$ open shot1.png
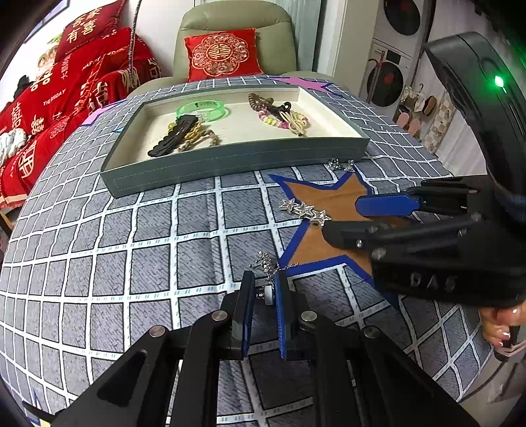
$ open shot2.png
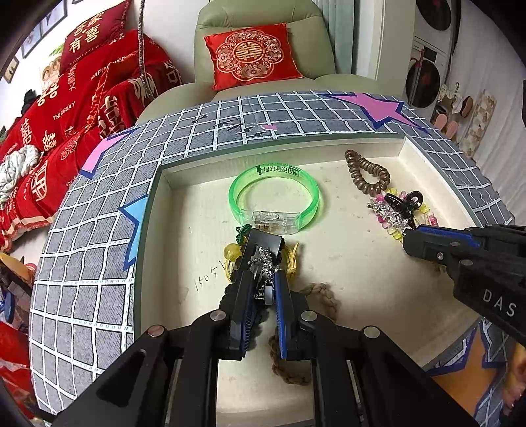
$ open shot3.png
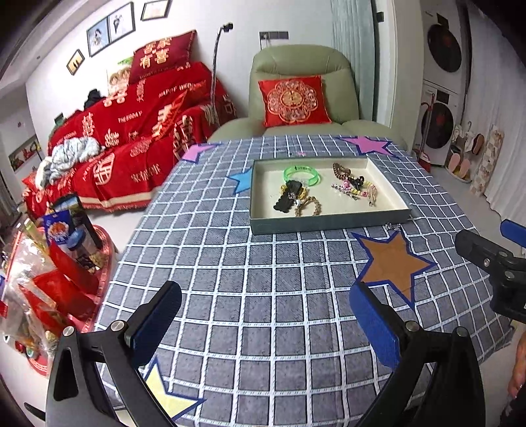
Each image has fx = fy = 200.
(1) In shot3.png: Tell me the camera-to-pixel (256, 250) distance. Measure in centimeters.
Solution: ~30.6 cm
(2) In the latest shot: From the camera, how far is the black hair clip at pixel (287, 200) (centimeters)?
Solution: ~37.7 cm
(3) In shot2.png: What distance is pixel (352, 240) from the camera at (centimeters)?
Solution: ~15.0 cm
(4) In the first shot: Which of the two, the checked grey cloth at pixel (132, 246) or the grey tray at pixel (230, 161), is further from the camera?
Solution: the grey tray
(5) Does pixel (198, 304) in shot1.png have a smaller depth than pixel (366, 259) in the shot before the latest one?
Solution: yes
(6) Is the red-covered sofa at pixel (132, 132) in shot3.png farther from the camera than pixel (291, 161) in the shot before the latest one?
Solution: yes
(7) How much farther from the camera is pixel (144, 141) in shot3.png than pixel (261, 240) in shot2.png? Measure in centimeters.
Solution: 101.8 cm
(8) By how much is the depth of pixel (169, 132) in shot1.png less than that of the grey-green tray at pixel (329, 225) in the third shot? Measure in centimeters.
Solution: 9.4 cm
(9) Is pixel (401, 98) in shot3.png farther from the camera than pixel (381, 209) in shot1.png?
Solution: yes
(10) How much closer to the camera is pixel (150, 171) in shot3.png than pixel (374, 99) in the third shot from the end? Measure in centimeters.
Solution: 28.7 cm
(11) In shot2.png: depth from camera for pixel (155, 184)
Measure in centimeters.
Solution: ~16.1 cm
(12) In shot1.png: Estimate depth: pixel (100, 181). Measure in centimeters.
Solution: ~18.3 cm
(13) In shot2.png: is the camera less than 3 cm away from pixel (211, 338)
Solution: no
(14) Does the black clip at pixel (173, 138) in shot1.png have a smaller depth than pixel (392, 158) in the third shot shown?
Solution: yes
